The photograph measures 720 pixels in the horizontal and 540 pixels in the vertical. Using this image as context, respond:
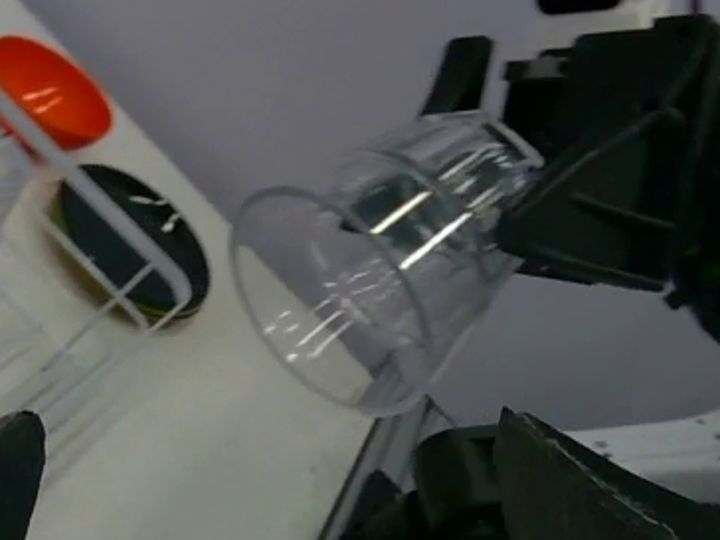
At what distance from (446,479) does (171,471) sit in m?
0.193

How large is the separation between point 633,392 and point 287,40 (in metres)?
0.519

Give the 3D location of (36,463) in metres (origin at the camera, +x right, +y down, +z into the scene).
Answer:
(-0.062, 0.037, 0.140)

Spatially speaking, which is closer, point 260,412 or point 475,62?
point 475,62

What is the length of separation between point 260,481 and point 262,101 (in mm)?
426

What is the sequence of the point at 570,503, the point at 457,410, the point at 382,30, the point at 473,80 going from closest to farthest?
1. the point at 570,503
2. the point at 473,80
3. the point at 382,30
4. the point at 457,410

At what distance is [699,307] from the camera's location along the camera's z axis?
0.427m

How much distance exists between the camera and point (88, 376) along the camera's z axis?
51.8 cm

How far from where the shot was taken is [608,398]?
84.4 cm

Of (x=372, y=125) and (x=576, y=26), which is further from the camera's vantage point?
(x=372, y=125)

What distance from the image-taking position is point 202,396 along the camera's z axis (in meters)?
0.599

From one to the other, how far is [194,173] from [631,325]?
49.9 centimetres

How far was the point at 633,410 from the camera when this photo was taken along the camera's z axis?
2.757 ft

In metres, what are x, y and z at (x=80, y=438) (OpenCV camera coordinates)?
(-0.181, 0.109, 0.480)

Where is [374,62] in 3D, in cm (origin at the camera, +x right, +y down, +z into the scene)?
(1.3, -20.7, 80.0)

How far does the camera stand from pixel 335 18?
0.796m

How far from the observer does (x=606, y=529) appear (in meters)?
0.096

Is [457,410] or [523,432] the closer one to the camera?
[523,432]

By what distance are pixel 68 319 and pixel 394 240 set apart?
394 mm

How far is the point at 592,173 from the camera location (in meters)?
0.274

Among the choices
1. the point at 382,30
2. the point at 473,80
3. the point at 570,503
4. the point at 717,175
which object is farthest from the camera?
the point at 382,30

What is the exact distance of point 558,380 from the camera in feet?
2.800

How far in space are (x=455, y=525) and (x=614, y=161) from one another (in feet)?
1.045
